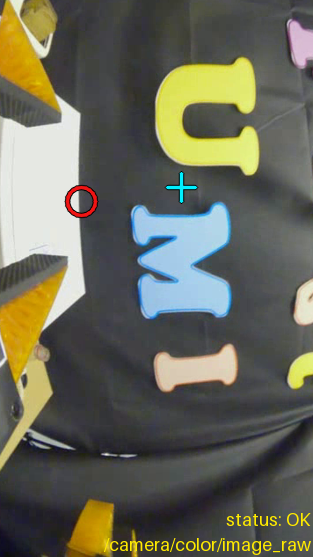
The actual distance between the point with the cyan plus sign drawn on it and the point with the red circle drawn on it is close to 0.339 metres.
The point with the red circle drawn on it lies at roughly 0.781 metres from the camera.
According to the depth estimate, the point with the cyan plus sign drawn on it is 0.760 metres from the camera.
